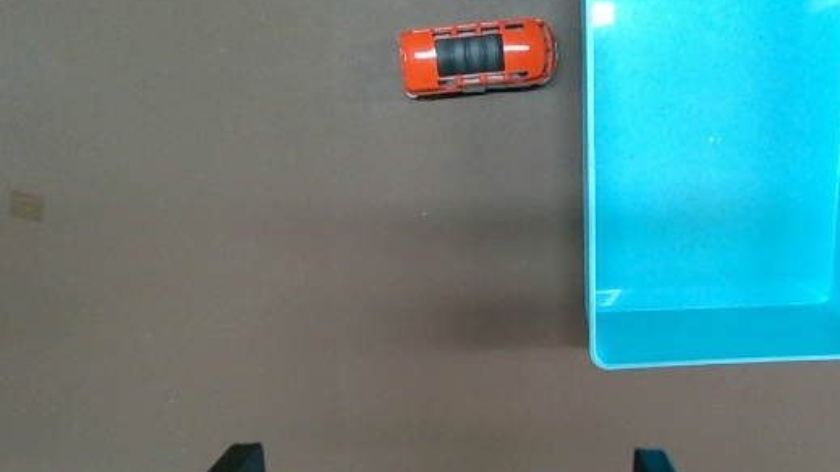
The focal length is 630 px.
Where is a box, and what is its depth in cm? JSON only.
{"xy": [751, 138], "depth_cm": 52.6}
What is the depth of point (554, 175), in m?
0.536
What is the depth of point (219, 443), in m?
0.588
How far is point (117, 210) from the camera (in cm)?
54.4
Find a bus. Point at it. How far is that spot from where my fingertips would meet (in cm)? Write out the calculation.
Where the fingertips would meet: at (454, 464), depth: about 16.4 cm
Bus: at (478, 59), depth: about 46.7 cm
Ahead = object depth - fingertip depth = 46.7 - 16.4 = 30.3 cm
Right of the fingertips: about -0.2 cm
Down from the fingertips: about -19.3 cm
Straight-line distance = sqrt(ahead^2 + right^2 + down^2) = sqrt(30.3^2 + (-0.2)^2 + (-19.3)^2) = 35.9 cm
